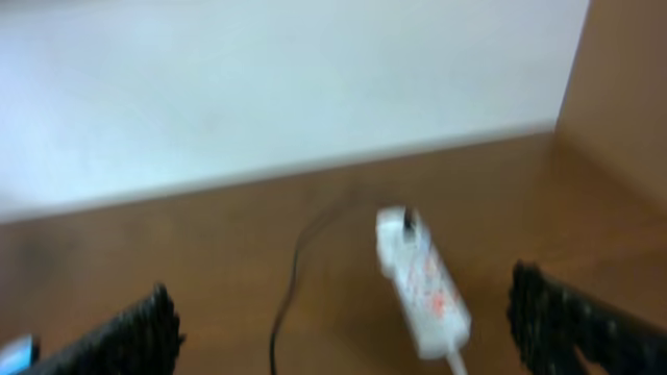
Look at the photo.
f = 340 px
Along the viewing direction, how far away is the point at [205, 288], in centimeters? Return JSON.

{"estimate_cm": 48.7}

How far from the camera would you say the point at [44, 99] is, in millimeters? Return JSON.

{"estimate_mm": 572}

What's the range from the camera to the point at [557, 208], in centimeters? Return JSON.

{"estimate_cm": 52.6}

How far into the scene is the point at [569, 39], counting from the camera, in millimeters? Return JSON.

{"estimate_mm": 637}

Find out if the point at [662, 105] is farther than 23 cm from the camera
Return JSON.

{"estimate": true}

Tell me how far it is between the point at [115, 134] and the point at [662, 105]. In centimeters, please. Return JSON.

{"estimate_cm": 91.2}

